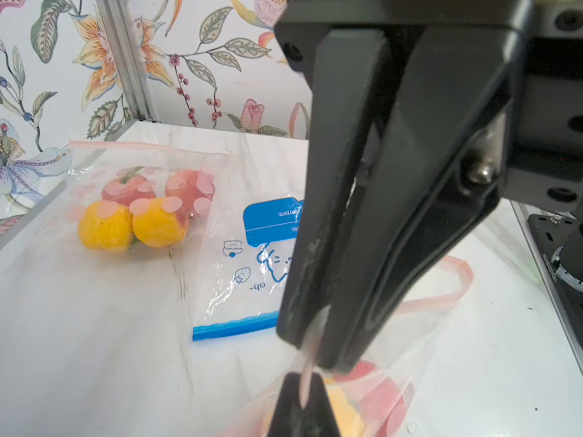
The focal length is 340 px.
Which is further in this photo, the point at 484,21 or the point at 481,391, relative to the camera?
the point at 481,391

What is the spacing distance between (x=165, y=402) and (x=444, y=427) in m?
0.259

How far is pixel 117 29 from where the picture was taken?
2.153 feet

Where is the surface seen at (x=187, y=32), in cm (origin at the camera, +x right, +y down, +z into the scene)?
(-19.9, -33.7, 65.1)

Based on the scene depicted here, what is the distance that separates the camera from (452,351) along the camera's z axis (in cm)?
36.5

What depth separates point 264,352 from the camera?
1.200 feet

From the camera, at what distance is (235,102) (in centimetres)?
72.2

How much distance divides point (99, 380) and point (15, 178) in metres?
0.368

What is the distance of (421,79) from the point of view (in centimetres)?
7.9

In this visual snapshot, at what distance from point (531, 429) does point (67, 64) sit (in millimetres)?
794

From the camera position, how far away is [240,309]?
40.0 cm

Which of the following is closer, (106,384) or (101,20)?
(106,384)

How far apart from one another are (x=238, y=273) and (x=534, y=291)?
36.5 centimetres

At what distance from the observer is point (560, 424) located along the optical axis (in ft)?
1.037

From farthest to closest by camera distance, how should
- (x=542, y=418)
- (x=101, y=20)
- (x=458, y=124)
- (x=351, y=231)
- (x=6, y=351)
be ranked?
(x=101, y=20) → (x=6, y=351) → (x=542, y=418) → (x=351, y=231) → (x=458, y=124)

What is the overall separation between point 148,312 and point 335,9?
0.382 m

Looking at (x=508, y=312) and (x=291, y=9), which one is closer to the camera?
(x=291, y=9)

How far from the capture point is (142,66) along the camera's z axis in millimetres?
714

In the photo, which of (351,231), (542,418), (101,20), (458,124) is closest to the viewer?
(458,124)

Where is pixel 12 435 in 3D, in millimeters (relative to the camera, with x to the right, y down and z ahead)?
(-243, 177, 316)

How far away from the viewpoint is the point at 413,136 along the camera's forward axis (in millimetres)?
79

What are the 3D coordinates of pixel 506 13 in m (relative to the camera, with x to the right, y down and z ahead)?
(0.048, -0.043, 0.072)

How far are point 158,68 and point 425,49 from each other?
2.455 ft
